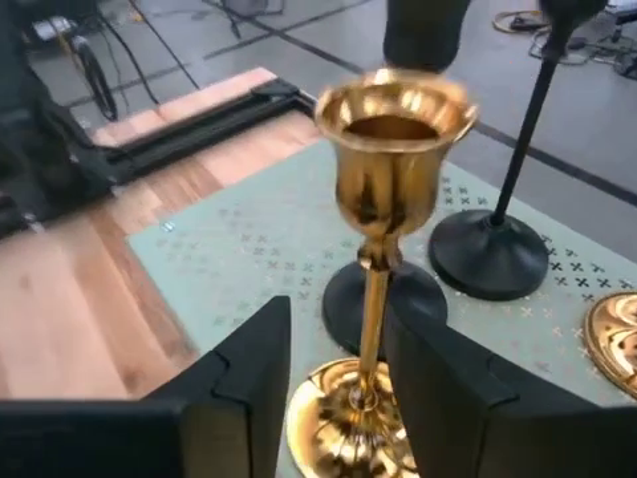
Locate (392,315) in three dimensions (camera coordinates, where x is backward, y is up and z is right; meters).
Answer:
(-0.095, -0.017, 0.016)

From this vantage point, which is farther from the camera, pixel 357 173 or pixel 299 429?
pixel 299 429

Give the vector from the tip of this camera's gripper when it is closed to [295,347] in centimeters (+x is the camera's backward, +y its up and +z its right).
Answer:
(-12.1, -3.9, -1.8)

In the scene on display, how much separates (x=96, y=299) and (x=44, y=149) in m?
0.20

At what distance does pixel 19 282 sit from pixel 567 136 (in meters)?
2.36

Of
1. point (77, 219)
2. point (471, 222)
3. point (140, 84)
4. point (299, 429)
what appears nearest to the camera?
point (299, 429)

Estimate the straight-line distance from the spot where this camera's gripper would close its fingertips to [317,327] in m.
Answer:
0.13

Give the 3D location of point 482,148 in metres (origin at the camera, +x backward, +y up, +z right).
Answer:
(-2.102, 0.435, 0.782)

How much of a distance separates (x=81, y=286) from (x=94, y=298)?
28mm

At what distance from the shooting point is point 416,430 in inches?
3.28

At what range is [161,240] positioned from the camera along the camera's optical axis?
291 millimetres

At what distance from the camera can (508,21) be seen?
3.29 meters

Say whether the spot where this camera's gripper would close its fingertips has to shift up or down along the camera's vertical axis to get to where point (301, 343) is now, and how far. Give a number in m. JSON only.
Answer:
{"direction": "down", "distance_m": 0.037}

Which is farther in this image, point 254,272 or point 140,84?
point 140,84

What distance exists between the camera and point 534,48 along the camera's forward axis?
2886mm

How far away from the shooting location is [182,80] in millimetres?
2847

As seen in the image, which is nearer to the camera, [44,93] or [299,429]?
[299,429]

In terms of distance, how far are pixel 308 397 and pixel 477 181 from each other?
204 millimetres

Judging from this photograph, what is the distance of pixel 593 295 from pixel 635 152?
2.28 m

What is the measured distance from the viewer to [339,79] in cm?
273.2

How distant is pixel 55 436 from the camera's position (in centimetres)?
3.4

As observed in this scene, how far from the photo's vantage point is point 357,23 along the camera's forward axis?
11.181 feet

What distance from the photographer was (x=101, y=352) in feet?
1.33

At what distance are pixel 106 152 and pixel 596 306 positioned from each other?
61.0cm

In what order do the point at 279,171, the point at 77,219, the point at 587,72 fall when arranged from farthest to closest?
the point at 587,72, the point at 77,219, the point at 279,171

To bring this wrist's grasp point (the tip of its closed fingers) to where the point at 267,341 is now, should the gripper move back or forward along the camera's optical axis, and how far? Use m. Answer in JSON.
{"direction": "back", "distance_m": 0.031}

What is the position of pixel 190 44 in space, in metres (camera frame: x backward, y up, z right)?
(-3.267, 1.492, -0.985)
